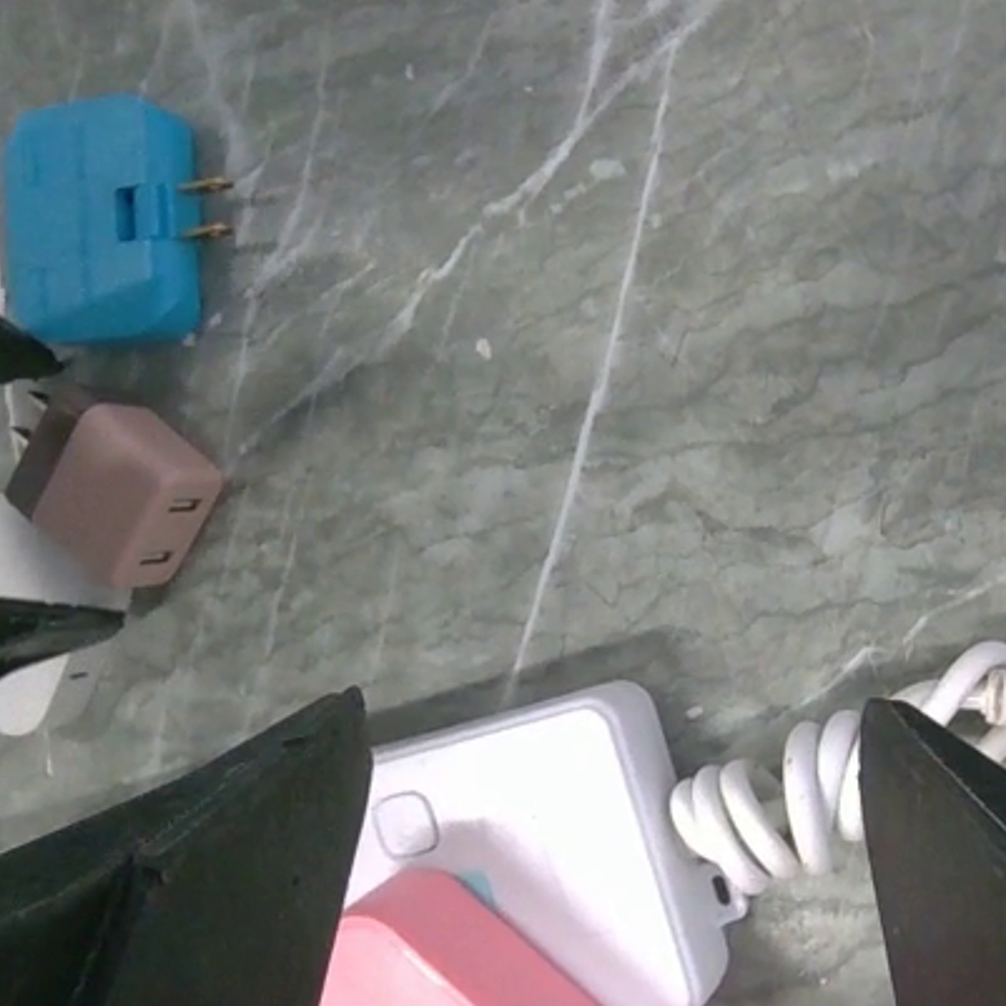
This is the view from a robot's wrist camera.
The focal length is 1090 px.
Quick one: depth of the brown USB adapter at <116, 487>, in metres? 0.290 metres.
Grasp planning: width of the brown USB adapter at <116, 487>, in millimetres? 49 millimetres.
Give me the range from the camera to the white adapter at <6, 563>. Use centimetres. 31.5 centimetres.
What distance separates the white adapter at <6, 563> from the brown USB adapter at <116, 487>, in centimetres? 5.5 centimetres.
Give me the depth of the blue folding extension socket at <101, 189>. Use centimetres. 29.6 centimetres.
